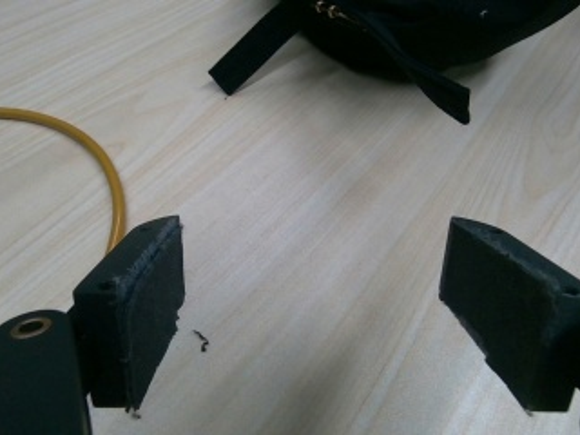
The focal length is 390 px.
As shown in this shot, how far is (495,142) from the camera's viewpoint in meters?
0.20

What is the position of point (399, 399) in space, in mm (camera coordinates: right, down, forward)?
(36, 60, 131)

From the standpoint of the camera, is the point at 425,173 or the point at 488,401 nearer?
the point at 488,401

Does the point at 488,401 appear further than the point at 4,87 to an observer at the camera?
No

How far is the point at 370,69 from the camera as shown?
0.761 feet

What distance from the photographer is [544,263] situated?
7.4 centimetres

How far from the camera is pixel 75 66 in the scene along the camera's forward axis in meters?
0.22

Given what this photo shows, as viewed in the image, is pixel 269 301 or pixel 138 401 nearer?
pixel 138 401

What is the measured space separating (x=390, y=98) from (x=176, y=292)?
0.17m

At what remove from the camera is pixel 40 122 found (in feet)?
0.63

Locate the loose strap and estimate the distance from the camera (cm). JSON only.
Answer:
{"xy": [254, 55], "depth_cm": 20.5}

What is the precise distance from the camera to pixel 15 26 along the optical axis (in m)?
0.24

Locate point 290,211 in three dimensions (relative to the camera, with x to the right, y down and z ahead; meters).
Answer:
(0.000, -0.003, 0.172)

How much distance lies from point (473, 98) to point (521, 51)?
65mm

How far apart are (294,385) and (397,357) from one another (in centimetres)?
3.8

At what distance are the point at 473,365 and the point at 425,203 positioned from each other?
0.230 ft

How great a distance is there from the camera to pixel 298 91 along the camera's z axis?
0.22m

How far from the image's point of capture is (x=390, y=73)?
0.23m
